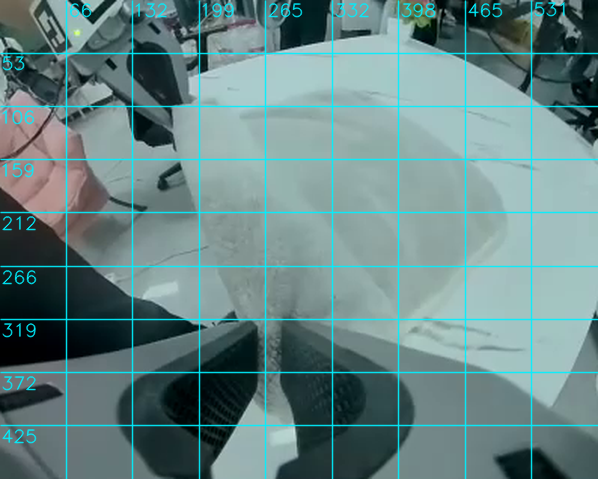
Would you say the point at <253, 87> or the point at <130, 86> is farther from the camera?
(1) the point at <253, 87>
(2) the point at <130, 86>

1

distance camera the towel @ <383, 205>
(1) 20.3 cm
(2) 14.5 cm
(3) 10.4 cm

1

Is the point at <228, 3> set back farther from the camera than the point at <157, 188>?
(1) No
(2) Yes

2

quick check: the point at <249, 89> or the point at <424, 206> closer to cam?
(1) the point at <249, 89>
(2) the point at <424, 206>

2

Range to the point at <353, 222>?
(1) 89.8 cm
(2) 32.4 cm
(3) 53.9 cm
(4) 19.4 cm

4

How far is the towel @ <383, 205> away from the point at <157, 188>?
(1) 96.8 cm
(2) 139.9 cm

2

